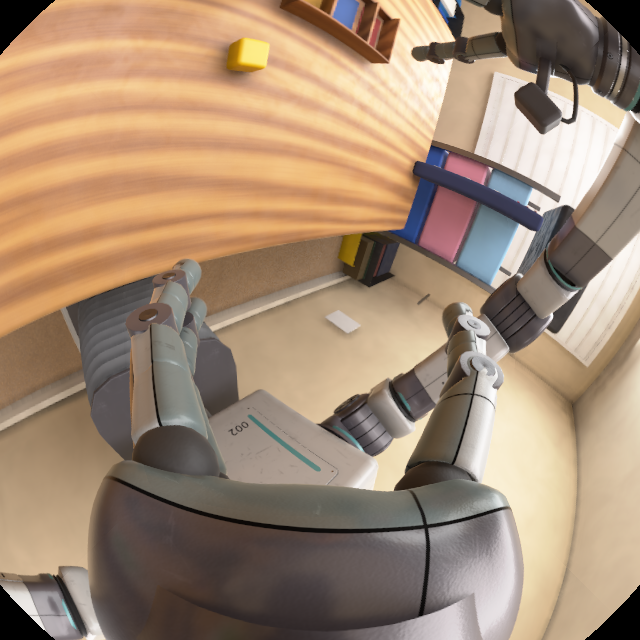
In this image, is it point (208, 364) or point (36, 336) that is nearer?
point (208, 364)

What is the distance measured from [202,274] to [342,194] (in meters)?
0.936

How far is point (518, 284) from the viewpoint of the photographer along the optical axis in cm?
27.4

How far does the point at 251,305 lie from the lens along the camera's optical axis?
1.509m

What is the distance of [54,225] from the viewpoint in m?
0.147

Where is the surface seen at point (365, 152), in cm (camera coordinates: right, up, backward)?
(10.0, 36.8, -45.9)

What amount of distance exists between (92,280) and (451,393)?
14.39 inches

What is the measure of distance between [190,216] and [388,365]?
1354mm

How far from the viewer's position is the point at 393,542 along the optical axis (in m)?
0.022

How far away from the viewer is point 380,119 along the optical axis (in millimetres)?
422

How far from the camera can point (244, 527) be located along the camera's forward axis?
0.075 ft

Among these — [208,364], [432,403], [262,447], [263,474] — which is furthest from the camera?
[208,364]

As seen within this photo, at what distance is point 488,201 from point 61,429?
1.814 m

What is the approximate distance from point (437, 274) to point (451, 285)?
6.55 inches

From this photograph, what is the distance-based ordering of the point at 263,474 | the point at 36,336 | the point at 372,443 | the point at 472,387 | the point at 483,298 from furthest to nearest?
the point at 483,298 > the point at 36,336 > the point at 372,443 > the point at 263,474 > the point at 472,387

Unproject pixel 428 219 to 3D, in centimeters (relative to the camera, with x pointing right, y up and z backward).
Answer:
(41.7, 38.6, -84.7)

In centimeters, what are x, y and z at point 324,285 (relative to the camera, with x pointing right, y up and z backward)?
(3.5, 26.9, -193.6)

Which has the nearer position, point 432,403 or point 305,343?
point 432,403

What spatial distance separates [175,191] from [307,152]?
0.759ft

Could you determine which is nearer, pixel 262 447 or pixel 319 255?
pixel 262 447

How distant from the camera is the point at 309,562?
1.9 cm

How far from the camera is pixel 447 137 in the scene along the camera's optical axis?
60.81 inches

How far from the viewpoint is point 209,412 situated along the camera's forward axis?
50.5 cm
